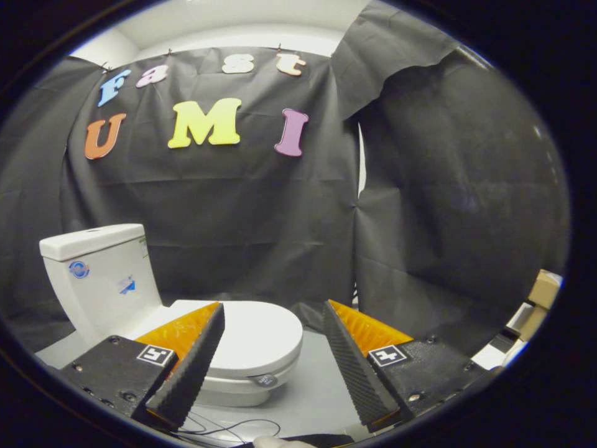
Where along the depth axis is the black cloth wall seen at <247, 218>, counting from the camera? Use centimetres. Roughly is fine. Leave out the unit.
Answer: 110
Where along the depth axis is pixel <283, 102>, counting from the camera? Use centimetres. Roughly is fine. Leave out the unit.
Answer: 97
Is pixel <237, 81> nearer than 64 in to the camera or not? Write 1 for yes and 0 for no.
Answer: 1
